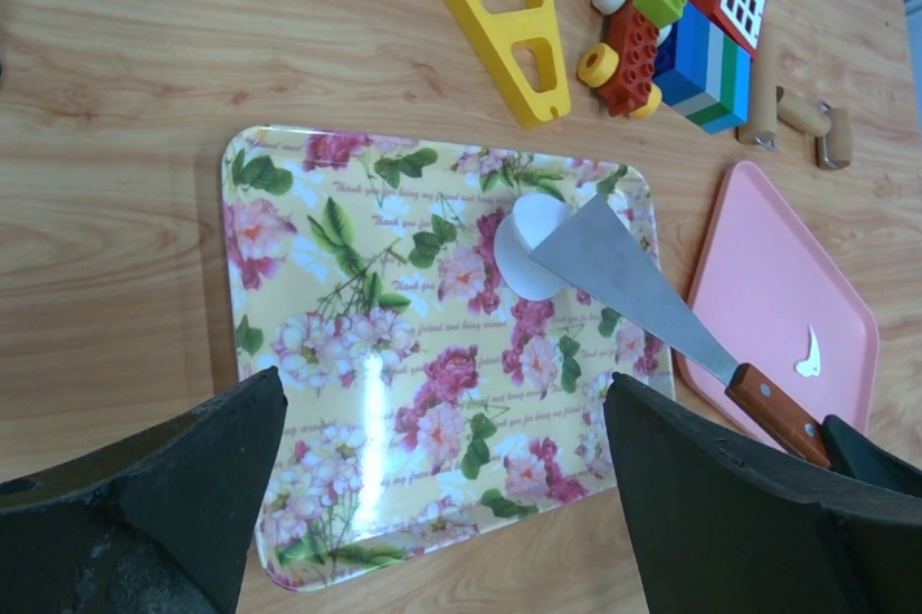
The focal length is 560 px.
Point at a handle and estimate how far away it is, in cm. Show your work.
Location: (773, 409)
Endpoints: (734, 375), (829, 460)
Size in pixels = sqrt((829 - 734)**2 + (460 - 375)**2) = 127 px
Real size ~ 6.5 cm
Depth = focal length * real size / size in pixels = 560 * 6.5 / 127 = 28.7 cm
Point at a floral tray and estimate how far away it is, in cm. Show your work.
Location: (444, 375)
Endpoints: (432, 142), (471, 536)
Size in pixels = sqrt((471 - 432)**2 + (536 - 142)**2) = 396 px
Real size ~ 21.5 cm
Depth = focal length * real size / size in pixels = 560 * 21.5 / 396 = 30.4 cm
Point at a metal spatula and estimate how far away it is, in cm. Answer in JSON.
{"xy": [590, 252], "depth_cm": 31.4}
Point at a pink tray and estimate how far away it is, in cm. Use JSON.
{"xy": [773, 291], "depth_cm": 51.6}
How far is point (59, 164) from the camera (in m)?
0.225
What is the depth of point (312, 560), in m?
0.263
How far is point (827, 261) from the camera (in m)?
0.564
